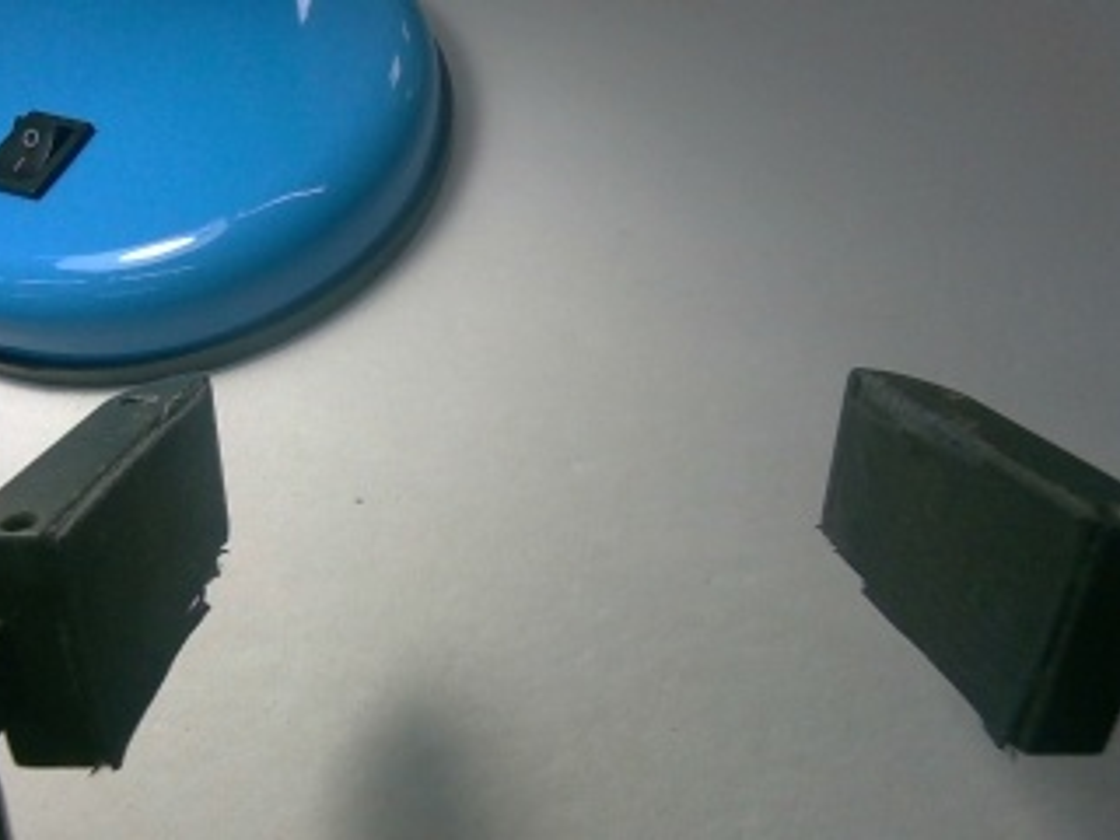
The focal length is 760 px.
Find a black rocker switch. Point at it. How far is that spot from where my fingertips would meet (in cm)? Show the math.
Where the fingertips would meet: at (531, 463), depth ~ 11.2 cm
Black rocker switch: at (47, 138), depth ~ 15.0 cm
Forward = object depth - fingertip depth = 15.0 - 11.2 = 3.8 cm
Right of the fingertips ~ -9.3 cm
Down from the fingertips ~ -6.2 cm
Straight-line distance = sqrt(forward**2 + right**2 + down**2) = sqrt(3.8**2 + (-9.3)**2 + (-6.2)**2) = 11.8 cm
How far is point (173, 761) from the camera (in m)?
0.119
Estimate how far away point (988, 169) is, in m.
0.176
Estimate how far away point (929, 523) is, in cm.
7.8
